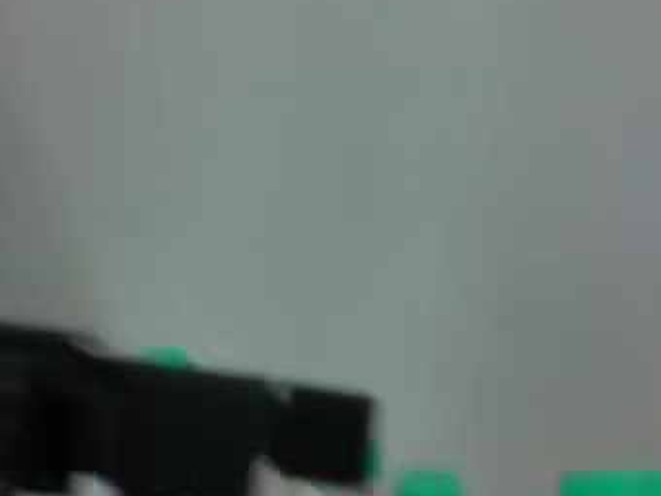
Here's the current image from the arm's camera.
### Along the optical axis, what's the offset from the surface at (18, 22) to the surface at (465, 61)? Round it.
About -27 centimetres

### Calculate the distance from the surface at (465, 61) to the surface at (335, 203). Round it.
About 11 centimetres

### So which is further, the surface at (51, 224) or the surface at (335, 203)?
The surface at (51, 224)

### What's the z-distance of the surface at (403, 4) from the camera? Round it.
About 52 centimetres

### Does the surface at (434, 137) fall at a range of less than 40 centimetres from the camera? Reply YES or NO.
NO

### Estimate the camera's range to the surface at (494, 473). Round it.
About 52 centimetres

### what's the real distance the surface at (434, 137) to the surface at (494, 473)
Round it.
About 15 centimetres

